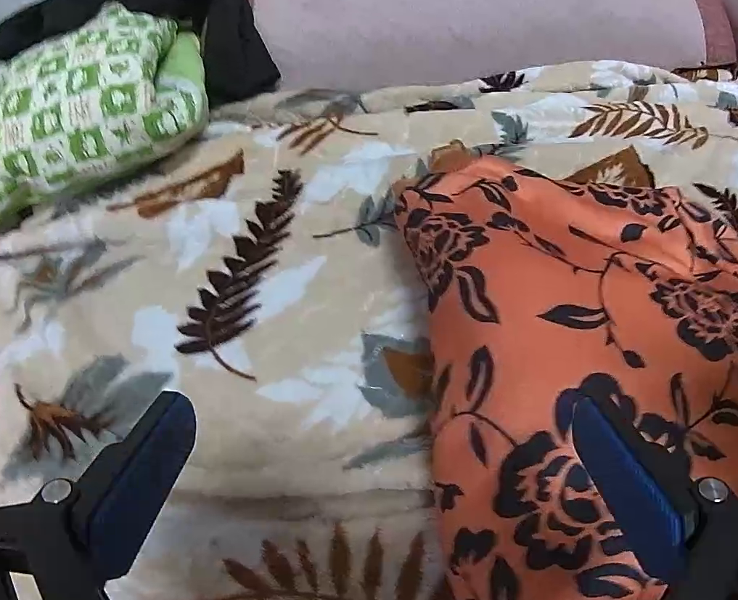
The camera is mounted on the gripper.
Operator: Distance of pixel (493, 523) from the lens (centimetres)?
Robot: 14.4 cm.
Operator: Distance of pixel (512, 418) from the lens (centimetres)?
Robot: 16.5 cm.
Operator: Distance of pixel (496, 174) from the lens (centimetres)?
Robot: 28.0 cm.
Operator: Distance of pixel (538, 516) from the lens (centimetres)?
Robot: 13.7 cm.
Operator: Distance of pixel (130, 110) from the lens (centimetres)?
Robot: 38.8 cm.
